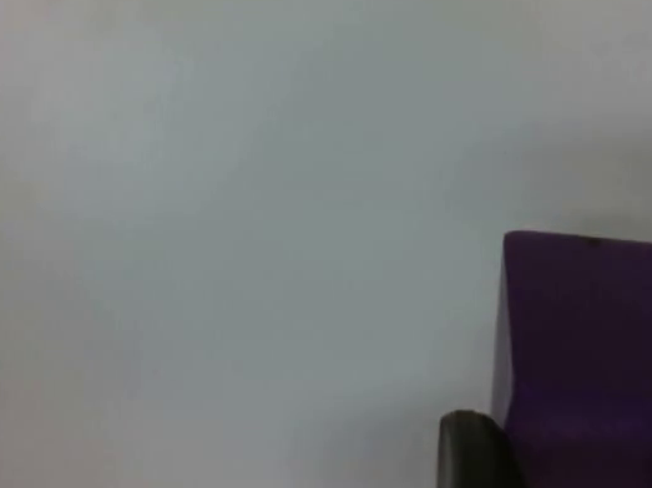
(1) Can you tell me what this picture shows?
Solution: A dark purple block-like object sits at the lower right against a plain, pale grey surface, with a dark rounded gripper tip beside it.
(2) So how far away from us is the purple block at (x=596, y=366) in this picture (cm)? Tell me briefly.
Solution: 11.4 cm or so.
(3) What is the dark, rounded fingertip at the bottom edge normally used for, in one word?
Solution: Gripping
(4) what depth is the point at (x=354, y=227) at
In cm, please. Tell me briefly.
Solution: Roughly 20.4 cm.
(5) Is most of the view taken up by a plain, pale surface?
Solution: Yes, it is.
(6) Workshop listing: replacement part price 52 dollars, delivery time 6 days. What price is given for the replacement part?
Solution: 52 dollars
